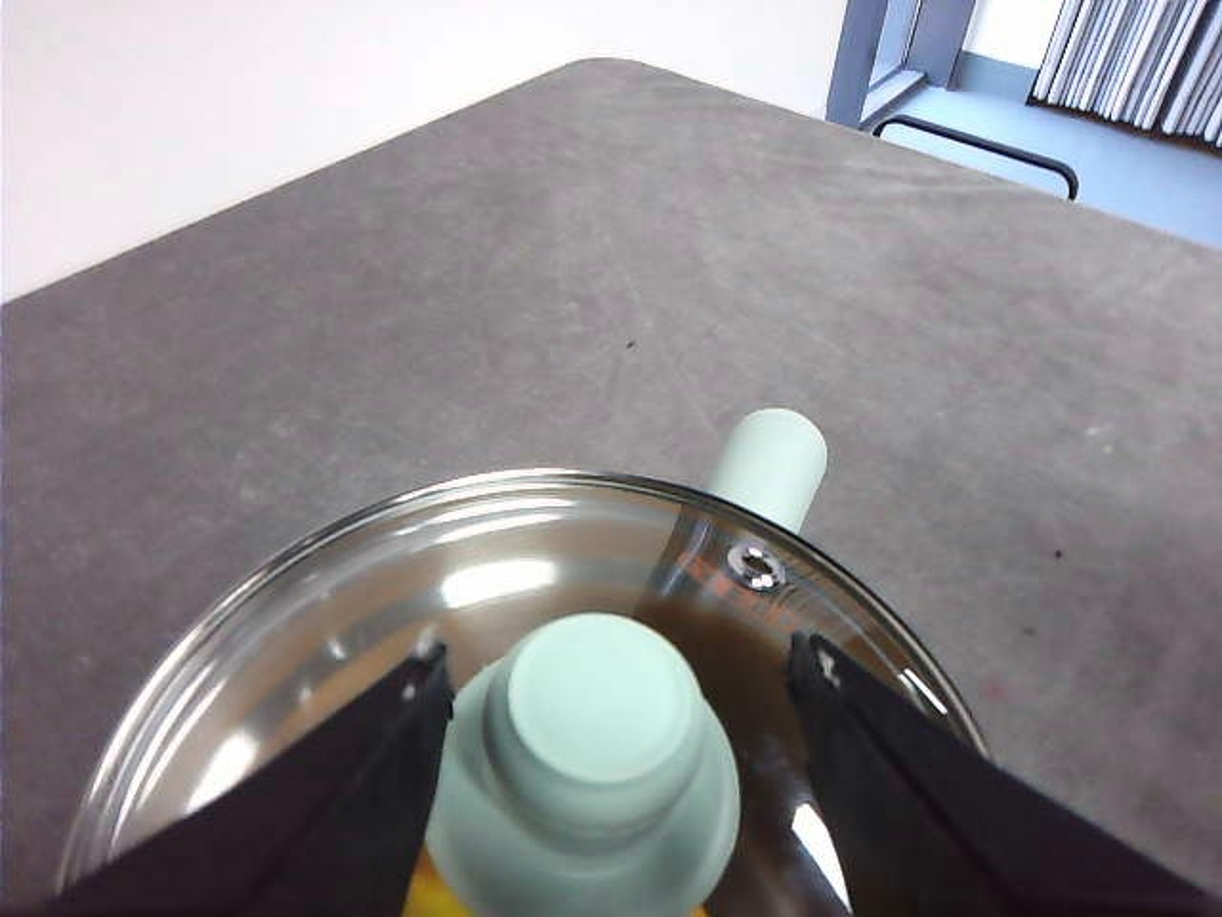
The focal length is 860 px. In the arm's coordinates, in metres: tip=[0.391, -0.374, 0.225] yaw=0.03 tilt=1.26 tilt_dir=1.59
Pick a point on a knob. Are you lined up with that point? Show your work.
Knob: pixel (592, 755)
Spot straight below the gripper: (632, 676)
Offset right in the image ≈ -0.005 m
Offset up in the image ≈ -0.012 m
Image right, in the arm's axes = (cos(yaw), sin(yaw)) = (cos(0.03), sin(0.03)) = (1.000, 0.030)
Image up, in the arm's axes = (-sin(yaw), cos(yaw)) = (-0.030, 1.000)
Move = offset right · image right + offset up · image up = -0.005 · (1.000, 0.030) + (-0.012) · (-0.030, 1.000) = (-0.005, -0.012) m
Target = tip + move = (0.391, -0.374) + (-0.005, -0.012) = (0.386, -0.386) m
Length of the move = √((-0.005)² + (-0.012)²) = 0.013 m
Lined up (within 0.02 m)? 0.013 < 0.02, so yes
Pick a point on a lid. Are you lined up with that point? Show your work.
Lid: pixel (382, 593)
Spot straight below the gripper: (632, 676)
Offset right in the image ≈ -0.052 m
Offset up in the image ≈ 0.049 m
Image right, in the arm's axes = (cos(yaw), sin(yaw)) = (cos(0.03), sin(0.03)) = (1.000, 0.030)
Image up, in the arm's axes = (-sin(yaw), cos(yaw)) = (-0.030, 1.000)
Move = offset right · image right + offset up · image up = -0.052 · (1.000, 0.030) + 0.049 · (-0.030, 1.000) = (-0.053, 0.047) m
Target = tip + move = (0.391, -0.374) + (-0.053, 0.047) = (0.338, -0.327) m
Length of the move = √((-0.053)² + 0.047²) = 0.071 m
Lined up (within 0.02 m)? 0.071 ≥ 0.02, so no
